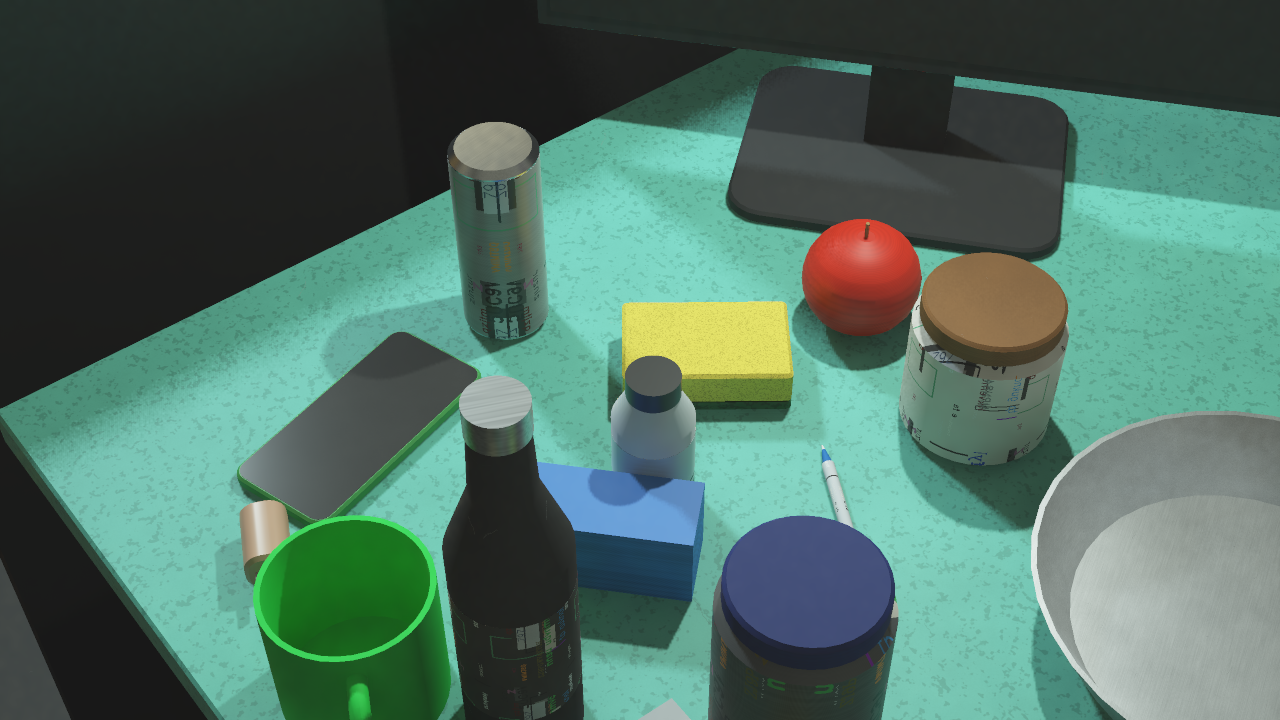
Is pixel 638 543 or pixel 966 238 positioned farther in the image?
pixel 966 238

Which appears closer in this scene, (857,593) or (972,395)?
(857,593)

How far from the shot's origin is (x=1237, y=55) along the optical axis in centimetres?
105.3

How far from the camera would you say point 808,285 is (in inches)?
40.52

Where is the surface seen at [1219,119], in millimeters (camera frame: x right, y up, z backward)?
(411, 171, -1206)

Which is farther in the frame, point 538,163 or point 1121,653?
point 538,163

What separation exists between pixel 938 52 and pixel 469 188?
33.5 cm

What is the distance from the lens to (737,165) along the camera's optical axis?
1.157 m

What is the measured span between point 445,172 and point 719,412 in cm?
42.2

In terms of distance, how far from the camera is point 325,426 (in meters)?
0.992

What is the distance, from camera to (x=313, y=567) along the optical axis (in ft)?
2.819

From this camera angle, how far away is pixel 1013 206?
112.5 centimetres

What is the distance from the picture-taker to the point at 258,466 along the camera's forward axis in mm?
970

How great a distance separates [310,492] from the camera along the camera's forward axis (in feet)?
3.137

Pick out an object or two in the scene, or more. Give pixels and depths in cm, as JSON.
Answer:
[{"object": "jar", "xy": [984, 358], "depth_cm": 91.6}, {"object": "monitor", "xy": [907, 123], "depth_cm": 115.6}]

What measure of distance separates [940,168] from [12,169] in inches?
23.89

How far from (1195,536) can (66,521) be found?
637 millimetres

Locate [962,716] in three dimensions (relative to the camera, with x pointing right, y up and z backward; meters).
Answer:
(0.163, -0.180, -0.861)
